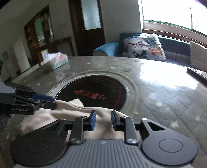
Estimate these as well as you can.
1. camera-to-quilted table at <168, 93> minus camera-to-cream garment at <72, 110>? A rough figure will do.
5 cm
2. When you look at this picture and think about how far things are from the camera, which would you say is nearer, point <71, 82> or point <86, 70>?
point <71, 82>
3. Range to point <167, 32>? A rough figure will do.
143 cm
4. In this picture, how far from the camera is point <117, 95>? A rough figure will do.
27 cm
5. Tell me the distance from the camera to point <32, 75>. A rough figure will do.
50 cm
